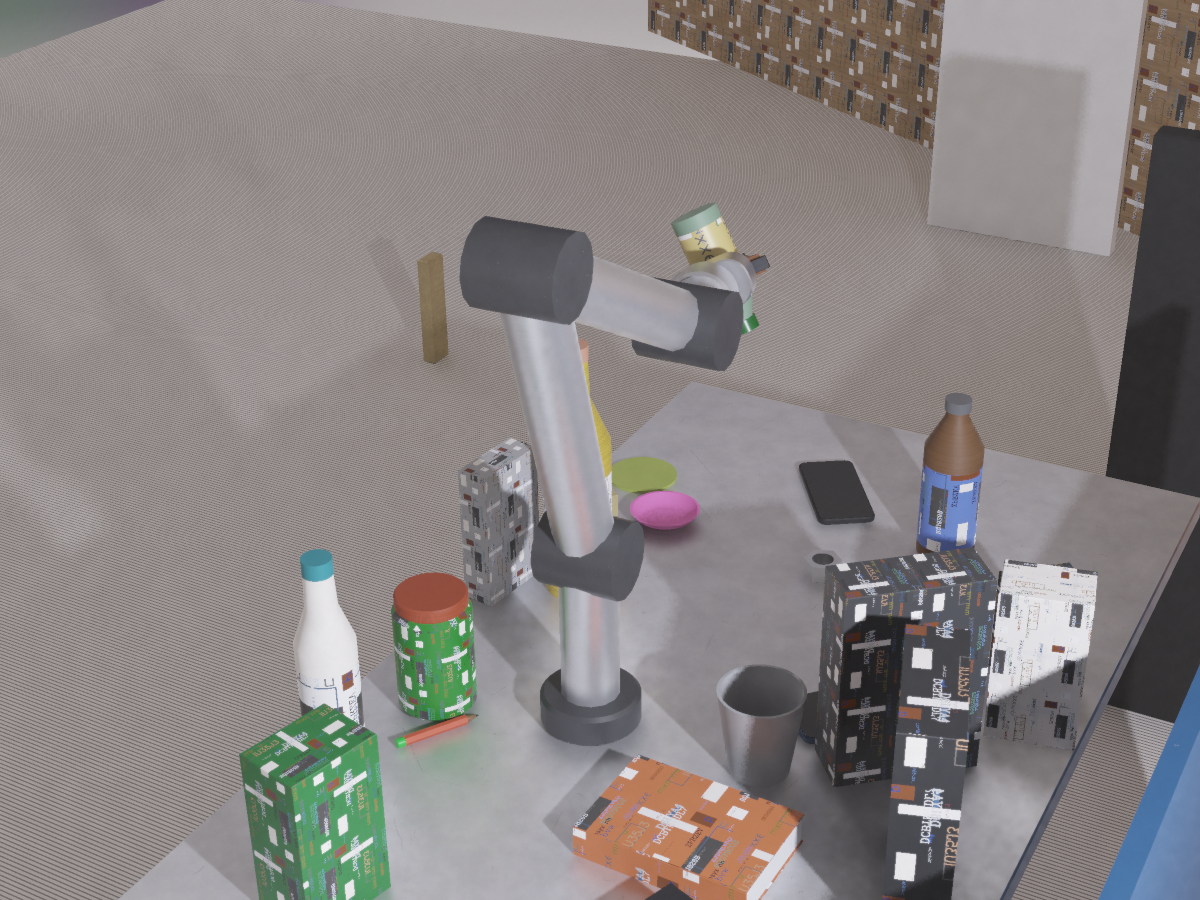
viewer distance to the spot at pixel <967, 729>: 143 cm
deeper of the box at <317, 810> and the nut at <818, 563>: the nut
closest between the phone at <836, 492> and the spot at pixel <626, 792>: the spot at pixel <626, 792>
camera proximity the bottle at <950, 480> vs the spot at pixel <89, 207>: the bottle at <950, 480>
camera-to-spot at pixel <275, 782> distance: 148 cm
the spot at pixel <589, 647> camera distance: 174 cm
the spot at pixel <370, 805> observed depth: 155 cm
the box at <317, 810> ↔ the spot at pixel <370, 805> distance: 6 cm
